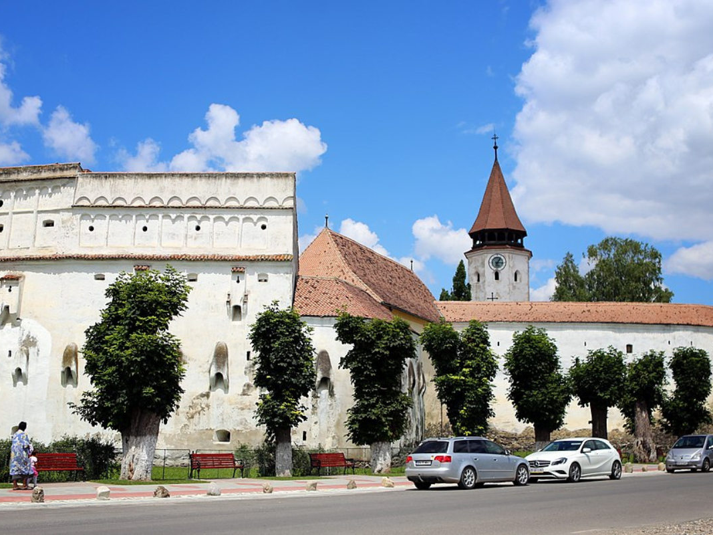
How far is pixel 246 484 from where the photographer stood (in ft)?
80.1

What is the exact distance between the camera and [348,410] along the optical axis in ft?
113

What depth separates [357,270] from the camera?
50.4 metres

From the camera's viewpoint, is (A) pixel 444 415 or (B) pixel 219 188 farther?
(A) pixel 444 415

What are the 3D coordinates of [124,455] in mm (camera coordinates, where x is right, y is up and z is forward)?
(-8444, -6826, 26449)

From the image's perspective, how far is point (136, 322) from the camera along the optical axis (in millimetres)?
27105

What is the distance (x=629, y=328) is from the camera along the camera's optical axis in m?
55.0

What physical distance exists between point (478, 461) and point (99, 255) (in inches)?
960

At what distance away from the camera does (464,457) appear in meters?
22.6

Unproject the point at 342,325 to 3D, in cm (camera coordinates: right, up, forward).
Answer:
(-65, -266, 3341)

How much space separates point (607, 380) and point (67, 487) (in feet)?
103

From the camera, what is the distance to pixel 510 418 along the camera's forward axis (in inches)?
2119

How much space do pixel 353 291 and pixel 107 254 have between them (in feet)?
46.2

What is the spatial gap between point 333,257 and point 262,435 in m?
16.3

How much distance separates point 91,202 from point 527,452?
109ft

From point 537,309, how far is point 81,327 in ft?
112

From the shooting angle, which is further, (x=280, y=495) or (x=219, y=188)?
(x=219, y=188)

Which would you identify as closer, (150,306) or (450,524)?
(450,524)

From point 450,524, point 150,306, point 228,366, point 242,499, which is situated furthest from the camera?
point 228,366

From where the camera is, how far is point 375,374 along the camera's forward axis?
108 ft

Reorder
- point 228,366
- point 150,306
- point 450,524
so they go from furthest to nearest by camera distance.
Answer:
point 228,366, point 150,306, point 450,524

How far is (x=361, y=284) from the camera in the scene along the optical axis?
1886 inches

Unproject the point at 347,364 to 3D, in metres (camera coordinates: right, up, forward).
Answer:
(-0.40, -4.47, 33.37)
